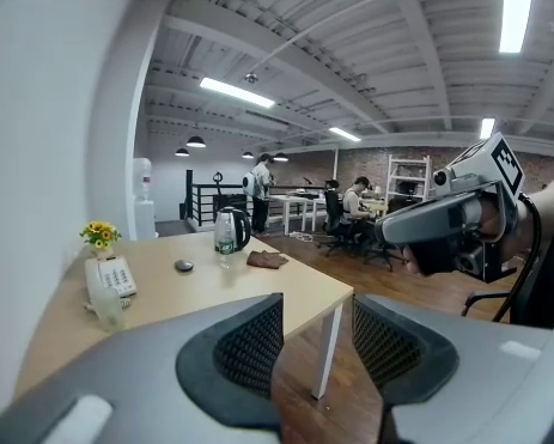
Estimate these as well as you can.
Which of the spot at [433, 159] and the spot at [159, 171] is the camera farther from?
The spot at [159, 171]
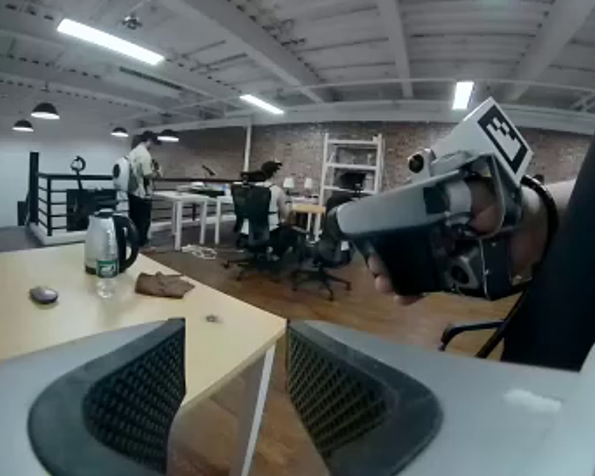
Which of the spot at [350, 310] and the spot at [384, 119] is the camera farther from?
The spot at [384, 119]
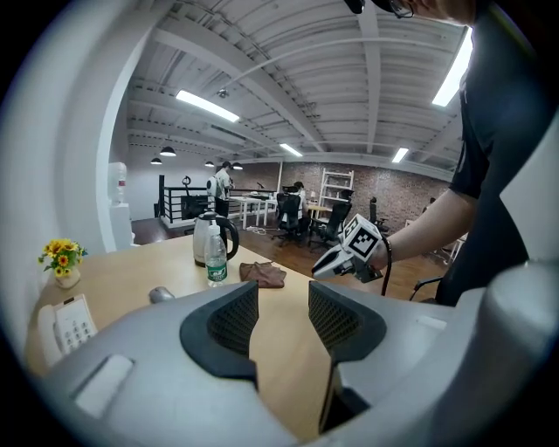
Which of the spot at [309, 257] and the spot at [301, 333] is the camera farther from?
The spot at [309, 257]
